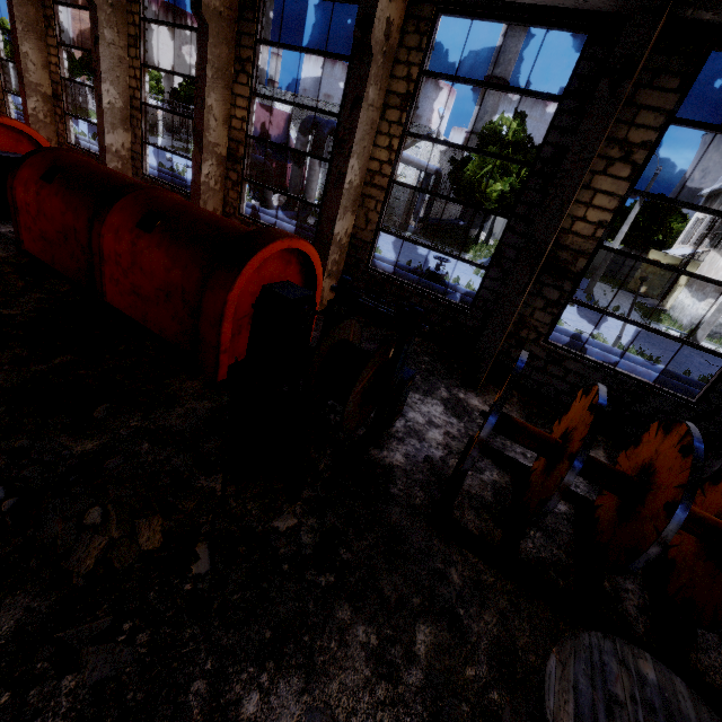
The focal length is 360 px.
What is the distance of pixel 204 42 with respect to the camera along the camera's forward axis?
856cm

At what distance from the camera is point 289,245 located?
5.70 metres

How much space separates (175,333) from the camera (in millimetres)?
6152

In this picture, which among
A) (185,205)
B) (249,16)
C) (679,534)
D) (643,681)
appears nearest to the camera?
(643,681)

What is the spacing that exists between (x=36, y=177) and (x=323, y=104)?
3216 centimetres

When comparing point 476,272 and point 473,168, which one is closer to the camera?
point 476,272

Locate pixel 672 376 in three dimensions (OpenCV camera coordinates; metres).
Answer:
(8.83, 0.43, 10.22)

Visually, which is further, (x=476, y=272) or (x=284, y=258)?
(x=476, y=272)

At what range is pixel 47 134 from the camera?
13633 mm

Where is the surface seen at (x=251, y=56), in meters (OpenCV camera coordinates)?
(-2.73, -7.55, 8.97)

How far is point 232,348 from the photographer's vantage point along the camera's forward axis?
6051mm

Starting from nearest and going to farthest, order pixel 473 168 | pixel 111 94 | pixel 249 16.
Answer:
pixel 249 16 < pixel 111 94 < pixel 473 168

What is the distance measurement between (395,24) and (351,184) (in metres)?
2.93

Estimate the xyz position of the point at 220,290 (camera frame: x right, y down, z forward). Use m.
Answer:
(-1.99, -1.00, 5.12)

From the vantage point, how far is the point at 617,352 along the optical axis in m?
10.7

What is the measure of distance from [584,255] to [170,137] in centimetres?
6649

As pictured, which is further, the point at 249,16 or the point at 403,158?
the point at 403,158

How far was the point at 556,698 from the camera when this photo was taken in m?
2.57

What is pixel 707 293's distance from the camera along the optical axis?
2380 cm

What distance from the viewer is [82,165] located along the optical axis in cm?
724

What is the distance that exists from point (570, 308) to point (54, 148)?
2314 cm

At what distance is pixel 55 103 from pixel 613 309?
30.9 meters

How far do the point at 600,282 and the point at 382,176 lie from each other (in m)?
38.1
